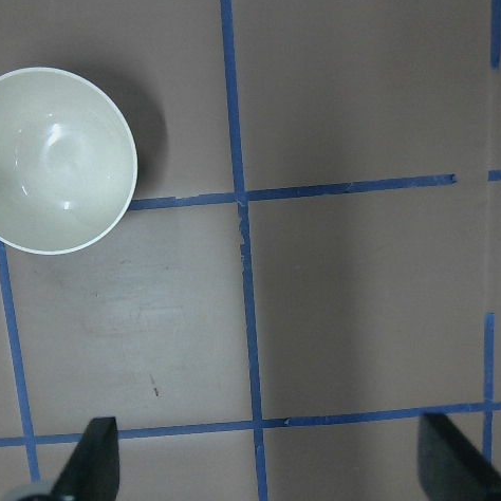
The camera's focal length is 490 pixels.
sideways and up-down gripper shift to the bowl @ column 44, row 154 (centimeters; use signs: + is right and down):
-18.8, -11.2
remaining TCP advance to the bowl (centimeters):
32.1
